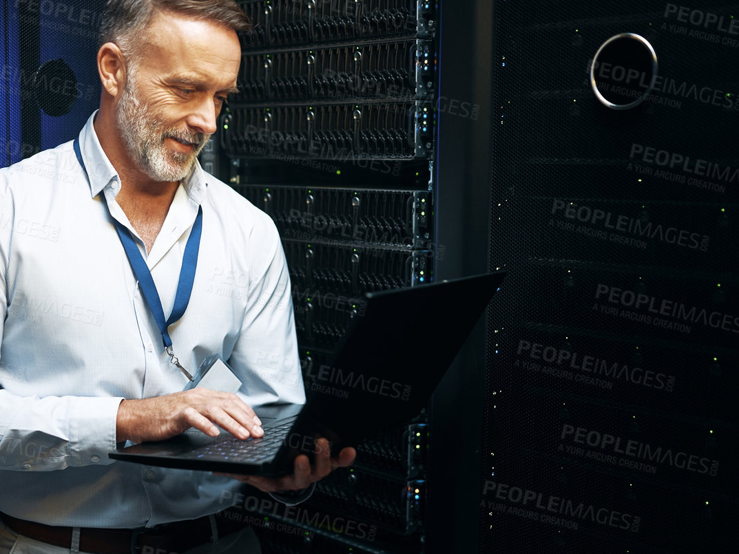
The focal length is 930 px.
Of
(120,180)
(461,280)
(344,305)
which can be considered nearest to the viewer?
(461,280)

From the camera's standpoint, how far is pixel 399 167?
2.10 m

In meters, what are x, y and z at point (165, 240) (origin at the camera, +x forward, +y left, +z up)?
(1.77, 0.39, 0.07)

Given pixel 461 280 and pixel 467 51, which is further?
pixel 467 51

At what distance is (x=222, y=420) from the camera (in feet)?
4.80

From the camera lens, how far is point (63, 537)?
1636 mm

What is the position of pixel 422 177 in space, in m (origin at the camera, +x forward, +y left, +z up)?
(2.05, -0.11, 0.22)

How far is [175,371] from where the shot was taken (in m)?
1.74

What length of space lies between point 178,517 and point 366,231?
2.51ft

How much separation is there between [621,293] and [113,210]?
96cm

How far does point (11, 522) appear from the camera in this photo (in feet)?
5.51

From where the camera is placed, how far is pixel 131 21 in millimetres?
1735

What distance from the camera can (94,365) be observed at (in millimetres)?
1647

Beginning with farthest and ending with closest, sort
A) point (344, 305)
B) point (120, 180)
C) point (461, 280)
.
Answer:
point (344, 305)
point (120, 180)
point (461, 280)

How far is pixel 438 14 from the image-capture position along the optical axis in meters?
1.93

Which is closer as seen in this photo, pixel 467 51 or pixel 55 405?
pixel 55 405

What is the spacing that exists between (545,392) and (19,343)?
1009 millimetres

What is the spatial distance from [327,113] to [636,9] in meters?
0.74

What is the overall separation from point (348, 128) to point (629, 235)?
2.29 ft

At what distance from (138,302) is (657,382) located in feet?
3.16

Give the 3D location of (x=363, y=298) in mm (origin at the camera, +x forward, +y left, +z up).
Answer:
(2108, 13, -49)

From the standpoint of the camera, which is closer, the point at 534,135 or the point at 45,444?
the point at 45,444

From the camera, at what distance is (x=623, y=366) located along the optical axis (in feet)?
5.76
